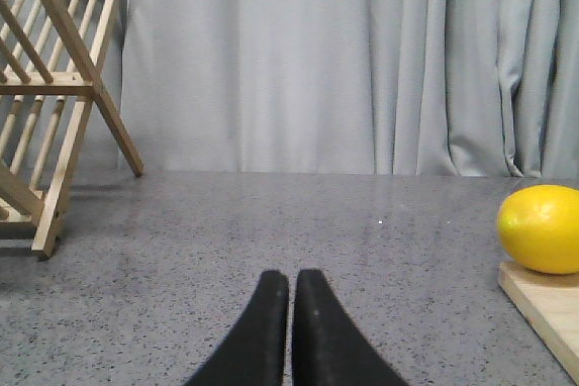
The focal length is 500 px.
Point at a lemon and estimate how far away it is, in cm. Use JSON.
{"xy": [556, 229], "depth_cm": 34.1}
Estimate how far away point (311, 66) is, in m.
0.697
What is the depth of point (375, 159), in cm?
73.9
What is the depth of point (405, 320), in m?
0.347
